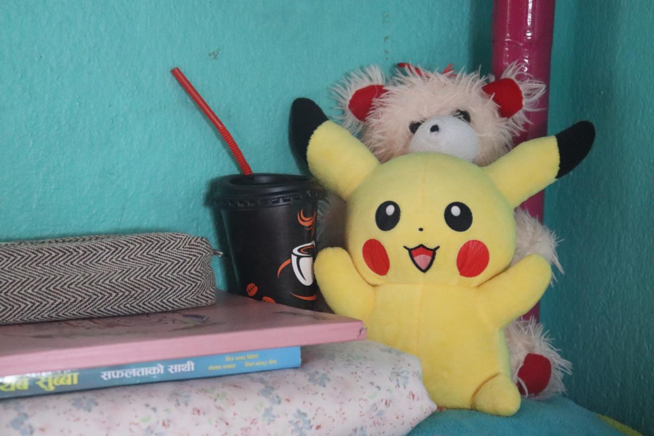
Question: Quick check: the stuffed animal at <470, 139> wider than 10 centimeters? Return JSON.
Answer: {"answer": true}

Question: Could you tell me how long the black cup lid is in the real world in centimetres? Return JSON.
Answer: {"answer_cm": 8.9}

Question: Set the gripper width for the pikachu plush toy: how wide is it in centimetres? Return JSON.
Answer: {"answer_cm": 23.8}

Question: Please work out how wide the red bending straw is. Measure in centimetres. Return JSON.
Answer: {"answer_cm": 0.7}

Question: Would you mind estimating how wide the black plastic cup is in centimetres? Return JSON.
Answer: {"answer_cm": 7.3}

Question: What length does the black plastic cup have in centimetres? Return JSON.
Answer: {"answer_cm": 11.0}

